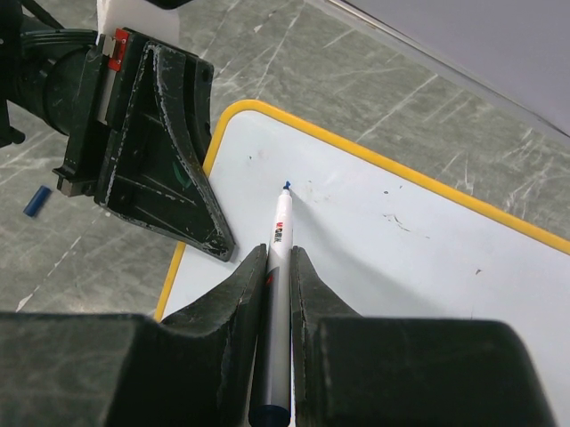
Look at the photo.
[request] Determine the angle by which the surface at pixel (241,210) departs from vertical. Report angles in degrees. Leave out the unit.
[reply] 58
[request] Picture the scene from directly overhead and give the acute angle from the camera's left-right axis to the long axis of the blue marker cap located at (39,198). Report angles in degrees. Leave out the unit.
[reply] 65
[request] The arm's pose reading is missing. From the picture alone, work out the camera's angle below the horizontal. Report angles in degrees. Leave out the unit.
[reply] 74
